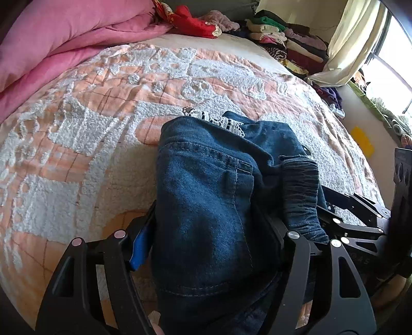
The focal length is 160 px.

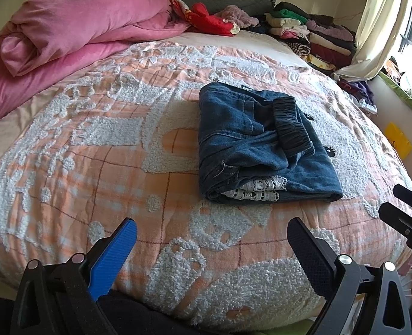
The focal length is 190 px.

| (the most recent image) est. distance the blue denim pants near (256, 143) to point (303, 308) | 0.210 metres |
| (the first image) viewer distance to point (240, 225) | 0.089 metres |
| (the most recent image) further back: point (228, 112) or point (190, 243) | point (228, 112) |
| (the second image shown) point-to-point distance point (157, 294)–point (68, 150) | 0.205 metres |
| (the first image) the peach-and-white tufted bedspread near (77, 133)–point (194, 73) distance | 0.269 metres |
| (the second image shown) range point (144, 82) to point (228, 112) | 0.215 metres |
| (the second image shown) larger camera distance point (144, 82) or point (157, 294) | point (144, 82) |
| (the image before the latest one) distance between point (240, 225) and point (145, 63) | 0.358 metres |
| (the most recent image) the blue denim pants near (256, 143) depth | 0.178 metres |
